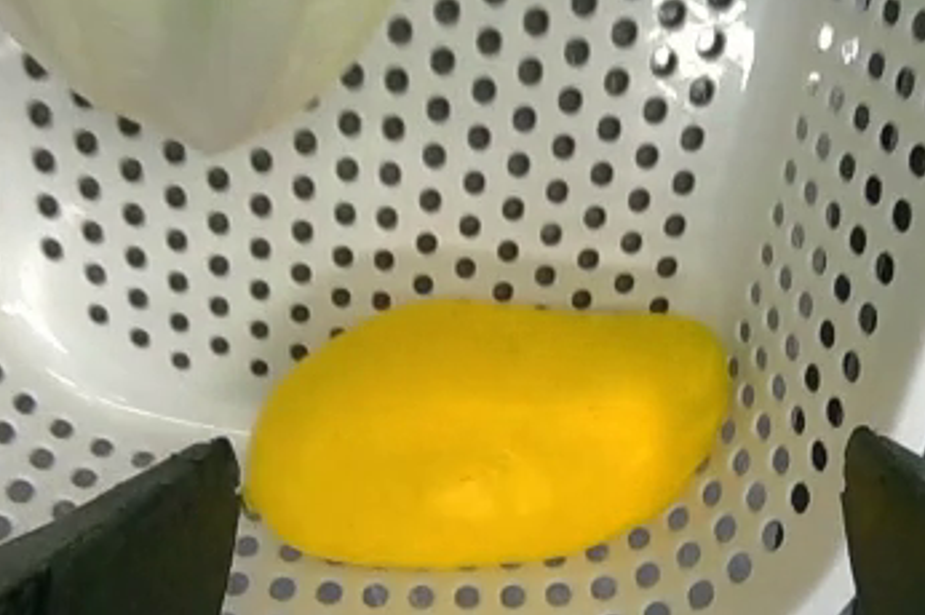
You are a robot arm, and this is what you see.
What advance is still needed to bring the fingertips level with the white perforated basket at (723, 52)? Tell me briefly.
About 0.131 meters along the axis.
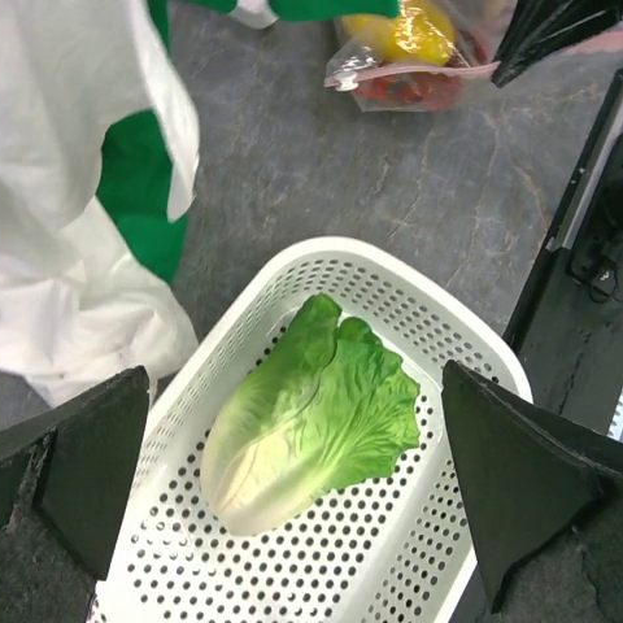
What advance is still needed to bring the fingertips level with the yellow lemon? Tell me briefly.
About 0.371 meters along the axis.
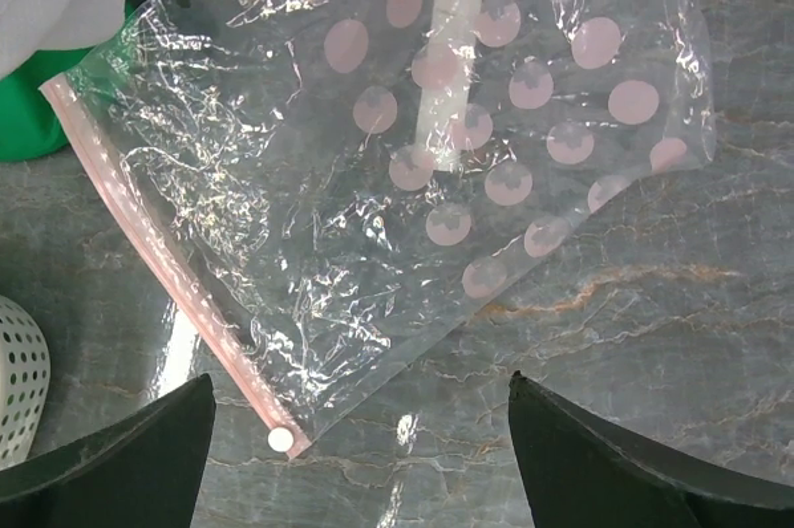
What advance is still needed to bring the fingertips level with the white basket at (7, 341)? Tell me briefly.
About 0.088 meters along the axis.
